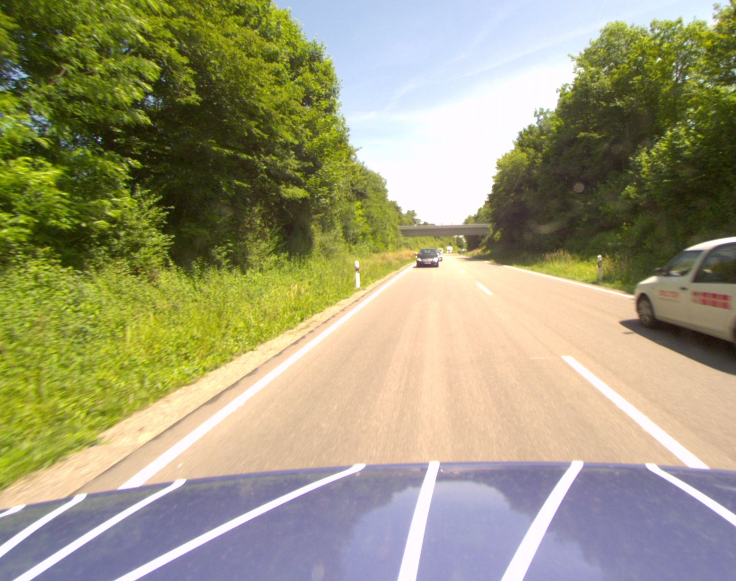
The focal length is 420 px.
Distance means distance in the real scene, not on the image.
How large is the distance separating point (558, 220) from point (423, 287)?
23.3 metres

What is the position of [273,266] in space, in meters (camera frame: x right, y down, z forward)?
(-3.88, -1.11, 19.19)

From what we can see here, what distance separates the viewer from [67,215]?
30.5 feet

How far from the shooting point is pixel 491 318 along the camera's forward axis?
31.0 ft

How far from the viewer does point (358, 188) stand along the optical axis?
4128 centimetres

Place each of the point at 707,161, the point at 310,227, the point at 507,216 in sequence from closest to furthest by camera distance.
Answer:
the point at 707,161 < the point at 310,227 < the point at 507,216

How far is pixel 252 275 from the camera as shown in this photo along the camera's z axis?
55.1 feet

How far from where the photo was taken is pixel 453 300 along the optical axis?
12731mm

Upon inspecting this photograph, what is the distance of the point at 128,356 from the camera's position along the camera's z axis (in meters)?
6.95

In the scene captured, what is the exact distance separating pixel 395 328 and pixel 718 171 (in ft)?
48.2

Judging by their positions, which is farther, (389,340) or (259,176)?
(259,176)

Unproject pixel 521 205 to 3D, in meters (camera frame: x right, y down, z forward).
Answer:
(18.37, -9.98, 47.32)

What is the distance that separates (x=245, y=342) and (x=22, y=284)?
4428mm

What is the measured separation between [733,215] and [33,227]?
1960cm

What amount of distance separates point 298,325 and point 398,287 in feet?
27.9

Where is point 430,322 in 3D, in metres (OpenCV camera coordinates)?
(1.44, 0.70, 9.30)

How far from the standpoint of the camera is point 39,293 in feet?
26.7

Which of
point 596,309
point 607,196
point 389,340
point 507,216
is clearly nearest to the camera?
point 389,340

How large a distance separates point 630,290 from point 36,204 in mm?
15644

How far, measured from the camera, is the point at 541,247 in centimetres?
4007

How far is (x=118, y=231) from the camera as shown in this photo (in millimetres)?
11560

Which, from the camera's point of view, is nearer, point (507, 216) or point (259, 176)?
point (259, 176)

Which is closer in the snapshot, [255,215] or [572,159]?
[255,215]
